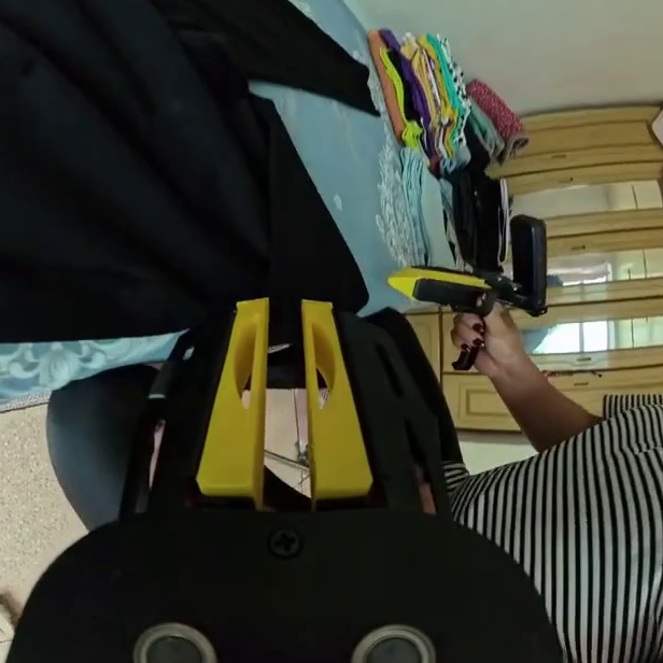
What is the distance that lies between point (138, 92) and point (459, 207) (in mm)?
1482

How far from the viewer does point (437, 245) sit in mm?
1115

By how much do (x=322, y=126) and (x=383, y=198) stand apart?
0.30m

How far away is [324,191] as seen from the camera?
494 mm

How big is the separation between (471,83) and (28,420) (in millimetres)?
2503

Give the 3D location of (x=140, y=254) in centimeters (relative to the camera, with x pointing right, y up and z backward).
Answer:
(-16.0, 6.4, -21.7)

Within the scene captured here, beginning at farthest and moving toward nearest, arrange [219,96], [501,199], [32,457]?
[501,199] > [32,457] > [219,96]

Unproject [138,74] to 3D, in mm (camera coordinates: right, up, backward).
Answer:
(-176, 248, -184)

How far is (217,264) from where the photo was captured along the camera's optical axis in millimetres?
280

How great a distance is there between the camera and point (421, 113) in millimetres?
891

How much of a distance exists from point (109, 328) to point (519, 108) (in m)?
2.58

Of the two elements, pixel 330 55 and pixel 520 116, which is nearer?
pixel 330 55

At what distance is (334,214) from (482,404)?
213.0cm

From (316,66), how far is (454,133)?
0.78m

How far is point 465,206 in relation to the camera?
133.9 centimetres

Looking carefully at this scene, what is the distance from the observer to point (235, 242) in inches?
11.91

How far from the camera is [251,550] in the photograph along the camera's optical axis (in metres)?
0.05

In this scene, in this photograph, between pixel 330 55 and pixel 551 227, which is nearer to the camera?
pixel 330 55

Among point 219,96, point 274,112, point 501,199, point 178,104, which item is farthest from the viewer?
point 501,199

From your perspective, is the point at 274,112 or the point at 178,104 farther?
the point at 274,112

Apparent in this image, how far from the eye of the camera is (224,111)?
288 mm

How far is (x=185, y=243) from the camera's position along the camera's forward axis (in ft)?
0.82

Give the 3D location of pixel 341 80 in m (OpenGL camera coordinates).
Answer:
(0.050, 0.634, -0.613)
